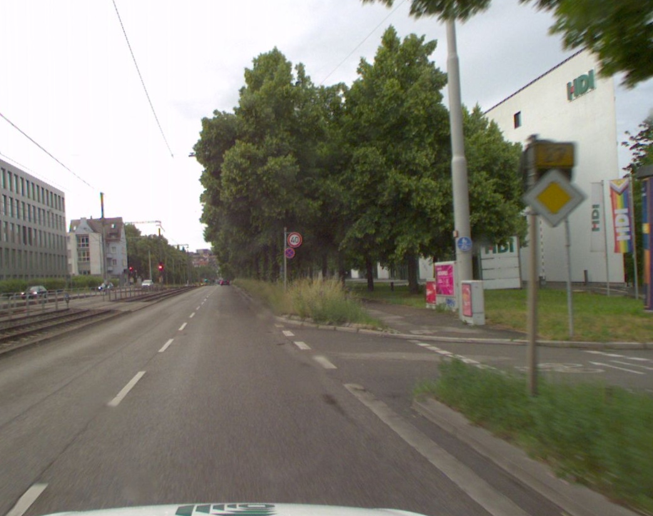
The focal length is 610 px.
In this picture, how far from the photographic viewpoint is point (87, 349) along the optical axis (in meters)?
13.1

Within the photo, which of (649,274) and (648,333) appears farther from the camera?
(649,274)

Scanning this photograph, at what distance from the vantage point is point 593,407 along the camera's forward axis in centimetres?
559

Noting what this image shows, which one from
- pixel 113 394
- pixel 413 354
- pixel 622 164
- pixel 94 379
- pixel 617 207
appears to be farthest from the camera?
pixel 622 164

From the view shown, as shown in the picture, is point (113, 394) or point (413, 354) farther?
point (413, 354)

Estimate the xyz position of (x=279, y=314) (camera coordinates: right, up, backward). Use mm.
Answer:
(-1978, -2143, -23409)

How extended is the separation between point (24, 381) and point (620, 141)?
49047 millimetres

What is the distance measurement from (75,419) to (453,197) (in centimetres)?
2430

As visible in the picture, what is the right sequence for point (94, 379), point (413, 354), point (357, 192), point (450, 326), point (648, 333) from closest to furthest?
point (94, 379)
point (413, 354)
point (648, 333)
point (450, 326)
point (357, 192)

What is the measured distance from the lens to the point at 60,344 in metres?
14.3

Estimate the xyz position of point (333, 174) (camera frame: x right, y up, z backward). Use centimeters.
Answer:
(10, 434, -3281)

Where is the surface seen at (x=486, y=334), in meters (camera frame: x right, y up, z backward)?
(3.70, -1.87, -15.68)

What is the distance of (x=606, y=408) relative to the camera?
19.0ft

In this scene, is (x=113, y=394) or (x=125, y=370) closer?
(x=113, y=394)

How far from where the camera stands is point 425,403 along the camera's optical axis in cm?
704

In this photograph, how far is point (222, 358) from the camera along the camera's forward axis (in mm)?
11446

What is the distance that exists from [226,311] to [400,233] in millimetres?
9063

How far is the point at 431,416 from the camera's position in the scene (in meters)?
6.62

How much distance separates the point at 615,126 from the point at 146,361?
4699 cm

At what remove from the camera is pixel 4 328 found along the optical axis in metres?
19.2

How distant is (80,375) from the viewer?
945cm

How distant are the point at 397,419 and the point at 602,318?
12.1 metres

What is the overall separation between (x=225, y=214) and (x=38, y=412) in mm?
32088
